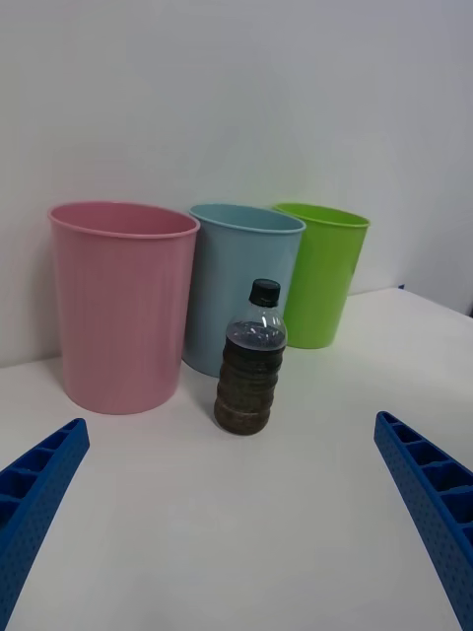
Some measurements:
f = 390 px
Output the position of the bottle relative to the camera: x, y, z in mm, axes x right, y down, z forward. (20, 34, 410)
